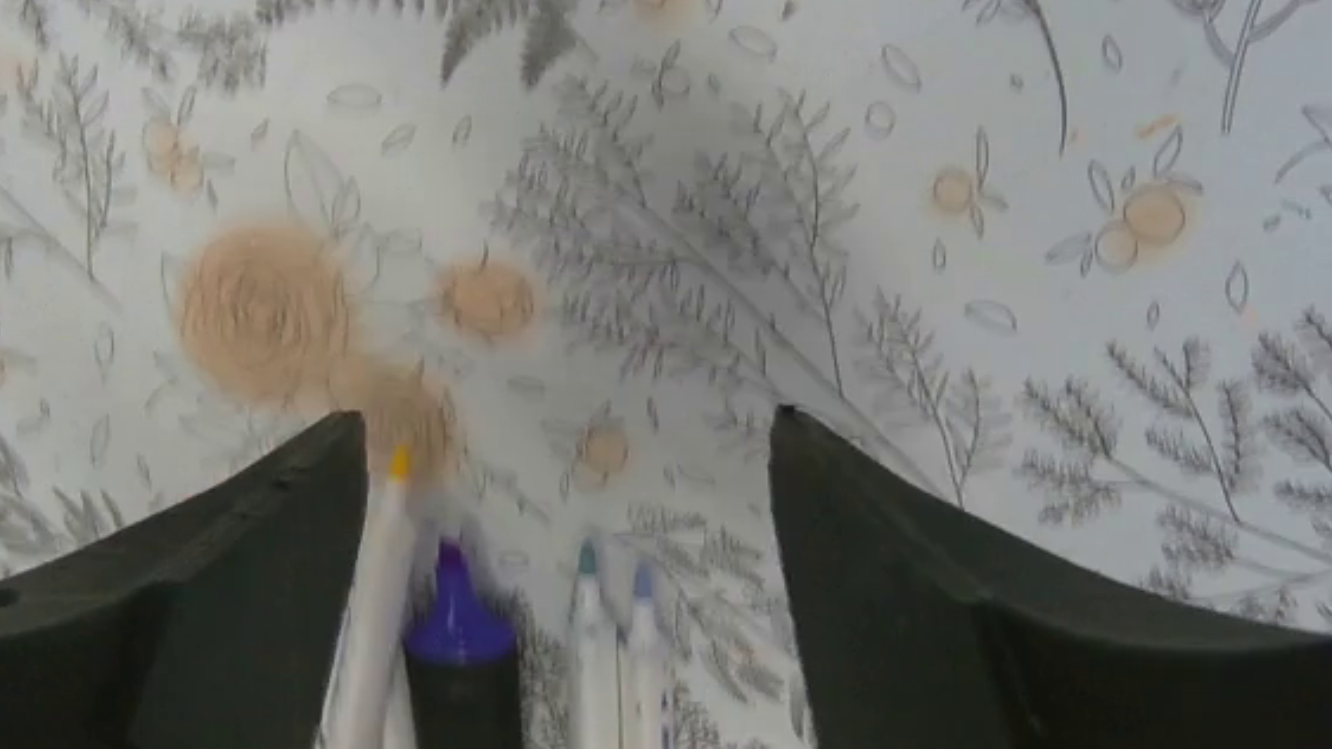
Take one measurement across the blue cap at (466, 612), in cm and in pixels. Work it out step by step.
Physical size ~ 2.0 cm
Endpoints: (434, 600), (512, 629)
Size in the image = sqrt((512 - 434)**2 + (629 - 600)**2) = 83 px
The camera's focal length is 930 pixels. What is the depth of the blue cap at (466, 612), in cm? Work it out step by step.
Distance = focal length * physical size / size in the image = 930 * 2.0 / 83 = 22.4 cm
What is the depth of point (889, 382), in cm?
21.1
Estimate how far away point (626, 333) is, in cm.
21.6
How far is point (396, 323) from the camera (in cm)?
22.2
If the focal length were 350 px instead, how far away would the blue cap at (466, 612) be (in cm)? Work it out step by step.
Distance = focal length * physical size / size in the image = 350 * 2.0 / 83 = 8.4 cm
